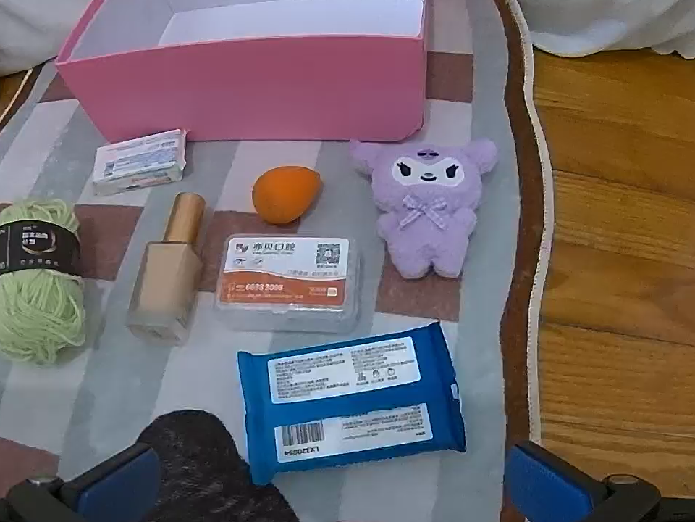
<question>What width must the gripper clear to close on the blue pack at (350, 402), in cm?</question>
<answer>7.4 centimeters</answer>
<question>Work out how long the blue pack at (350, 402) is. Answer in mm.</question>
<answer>126 millimeters</answer>
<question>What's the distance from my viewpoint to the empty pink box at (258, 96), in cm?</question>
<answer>37.5 centimeters</answer>
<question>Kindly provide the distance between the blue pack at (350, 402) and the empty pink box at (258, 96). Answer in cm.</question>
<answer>23.2 centimeters</answer>
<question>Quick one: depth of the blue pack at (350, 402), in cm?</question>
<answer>31.2 centimeters</answer>
